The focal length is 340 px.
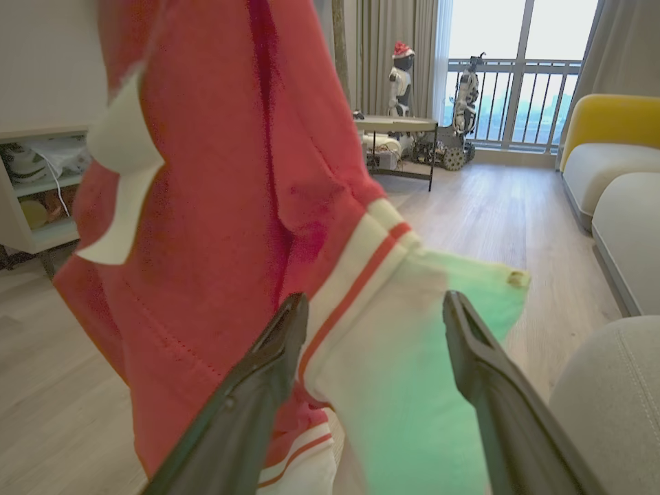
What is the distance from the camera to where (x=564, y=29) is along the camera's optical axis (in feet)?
9.338

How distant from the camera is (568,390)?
431 mm

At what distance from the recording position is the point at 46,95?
4.944 ft

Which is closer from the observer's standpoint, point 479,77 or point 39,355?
point 39,355

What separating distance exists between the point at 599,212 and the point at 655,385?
4.552 ft

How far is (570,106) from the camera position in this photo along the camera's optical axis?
292.9 centimetres

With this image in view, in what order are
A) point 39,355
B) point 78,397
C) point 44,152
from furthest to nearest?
point 44,152 > point 39,355 > point 78,397

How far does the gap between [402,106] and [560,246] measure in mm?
2328

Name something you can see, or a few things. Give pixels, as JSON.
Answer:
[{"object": "low table", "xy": [394, 125]}]

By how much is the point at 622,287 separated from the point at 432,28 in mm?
3098

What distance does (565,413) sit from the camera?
1.385 feet

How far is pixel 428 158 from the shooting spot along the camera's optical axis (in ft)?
10.843

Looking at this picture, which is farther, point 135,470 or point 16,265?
point 16,265

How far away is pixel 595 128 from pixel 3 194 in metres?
3.188

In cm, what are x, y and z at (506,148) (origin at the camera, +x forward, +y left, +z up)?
(341.5, -186.0, 104.3)

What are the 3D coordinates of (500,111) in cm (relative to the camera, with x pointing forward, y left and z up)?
(336.9, -177.7, 142.5)

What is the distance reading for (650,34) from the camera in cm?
235.4

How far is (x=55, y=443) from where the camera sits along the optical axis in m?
0.706
